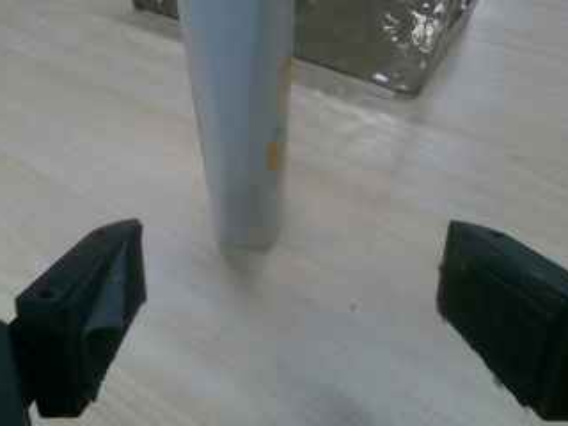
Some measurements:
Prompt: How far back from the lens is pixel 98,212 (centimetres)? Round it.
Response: 19

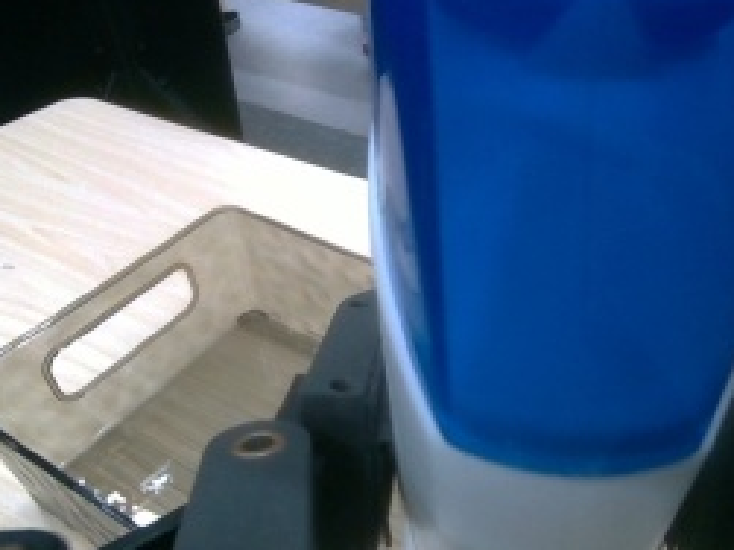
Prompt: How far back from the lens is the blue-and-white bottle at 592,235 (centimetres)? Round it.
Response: 4

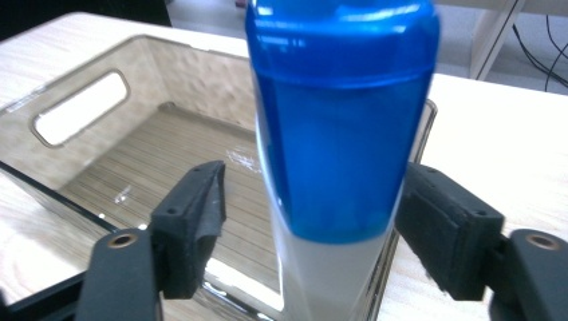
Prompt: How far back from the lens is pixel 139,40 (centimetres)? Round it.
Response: 27

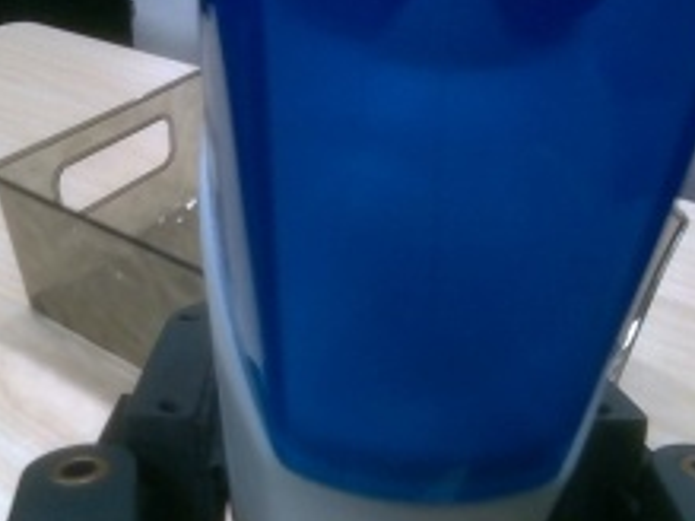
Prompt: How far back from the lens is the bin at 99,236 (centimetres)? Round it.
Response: 26

